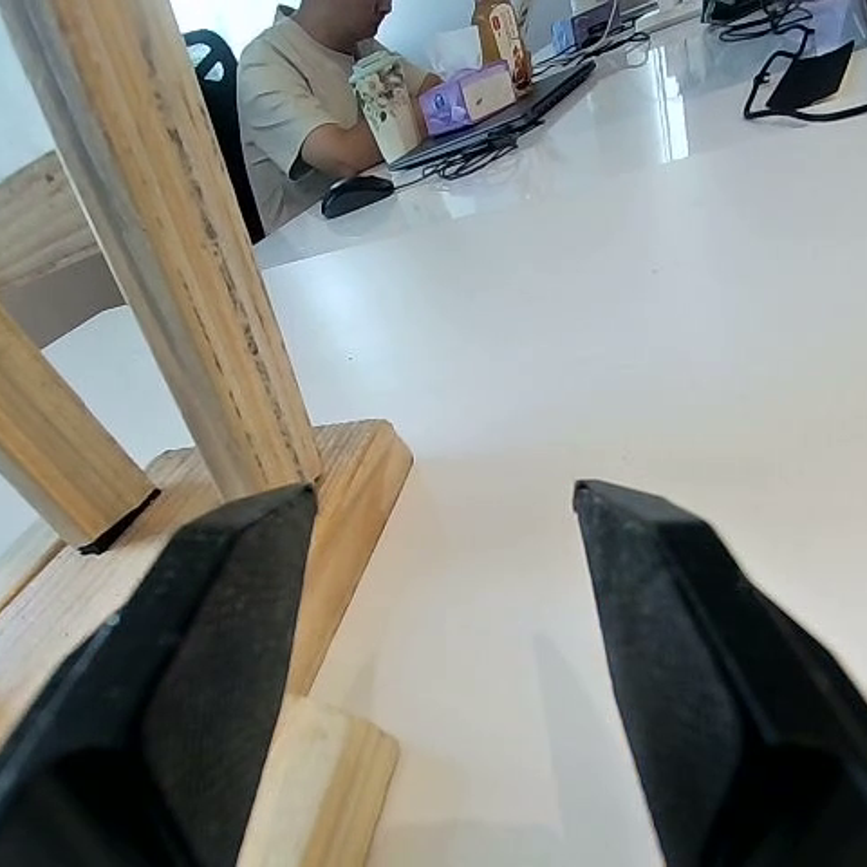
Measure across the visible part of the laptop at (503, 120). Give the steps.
Physical size ~ 31.9 cm
Opposite edges: (410, 169), (588, 77)
Size in the image = sqrt((588 - 410)**2 + (169 - 77)**2) = 200 px
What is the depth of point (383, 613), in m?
0.178
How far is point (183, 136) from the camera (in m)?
0.144
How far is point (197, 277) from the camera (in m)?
0.151
